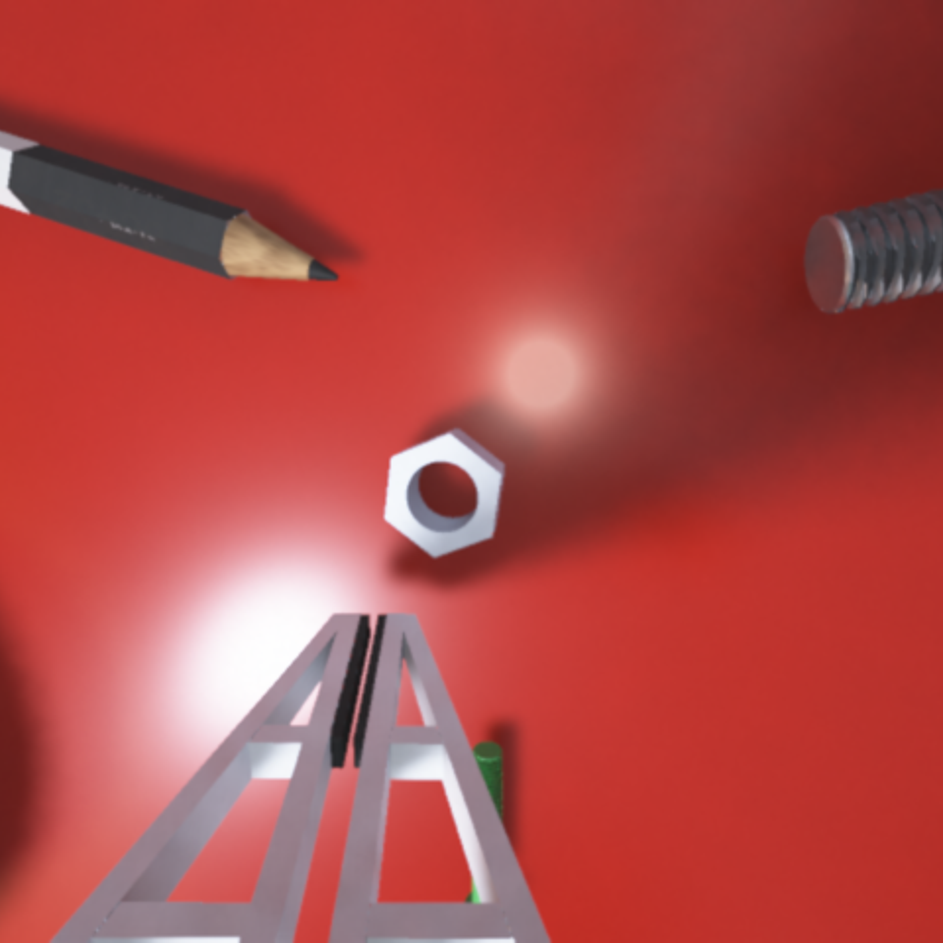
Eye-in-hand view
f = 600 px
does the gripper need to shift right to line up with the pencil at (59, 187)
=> nope
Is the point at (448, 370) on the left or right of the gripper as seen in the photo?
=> right
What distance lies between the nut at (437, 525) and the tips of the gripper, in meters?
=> 0.018 meters
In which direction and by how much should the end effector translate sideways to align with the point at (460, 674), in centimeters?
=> 1.3 centimeters to the right
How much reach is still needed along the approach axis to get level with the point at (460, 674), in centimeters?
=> 0.5 centimeters
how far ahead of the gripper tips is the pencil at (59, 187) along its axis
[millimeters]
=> 16 millimeters
